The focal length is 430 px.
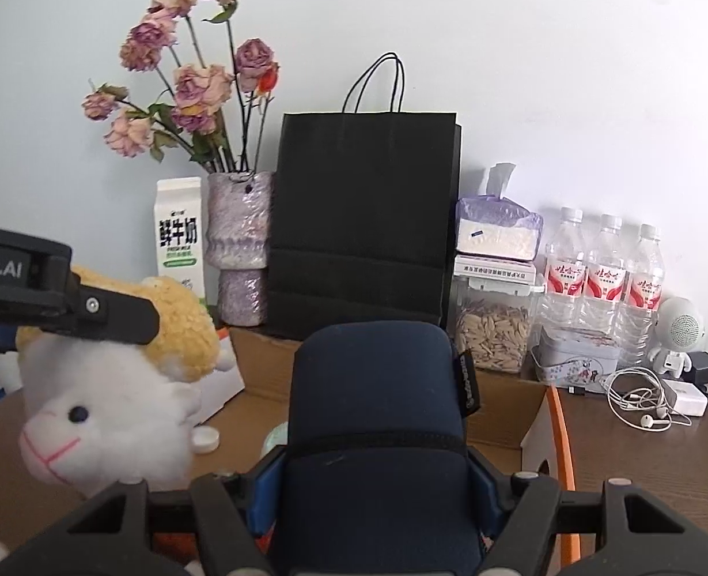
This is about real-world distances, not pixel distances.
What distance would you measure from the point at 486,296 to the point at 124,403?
46.3 cm

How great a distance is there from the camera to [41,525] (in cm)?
21.8

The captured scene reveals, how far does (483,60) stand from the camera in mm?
562

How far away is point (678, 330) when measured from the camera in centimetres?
48.6

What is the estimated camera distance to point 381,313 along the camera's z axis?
22.61 inches

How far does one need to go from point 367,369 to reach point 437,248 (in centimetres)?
40.9

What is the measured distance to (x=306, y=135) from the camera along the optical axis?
1.891 ft

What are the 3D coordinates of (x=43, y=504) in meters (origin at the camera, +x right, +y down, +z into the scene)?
(-0.251, 0.157, 0.240)

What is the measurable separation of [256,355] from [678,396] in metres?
0.511

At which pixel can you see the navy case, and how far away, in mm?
(375, 415), 125 mm

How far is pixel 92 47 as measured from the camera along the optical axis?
79.6 cm

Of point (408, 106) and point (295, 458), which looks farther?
point (408, 106)

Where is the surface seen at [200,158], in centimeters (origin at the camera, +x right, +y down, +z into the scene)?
(-23.5, -20.4, 61.3)

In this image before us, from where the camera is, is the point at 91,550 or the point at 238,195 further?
the point at 238,195

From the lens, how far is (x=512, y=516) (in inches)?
2.71

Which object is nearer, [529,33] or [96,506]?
[96,506]

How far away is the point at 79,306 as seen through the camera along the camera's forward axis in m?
0.119

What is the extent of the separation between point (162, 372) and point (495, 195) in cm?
45.1
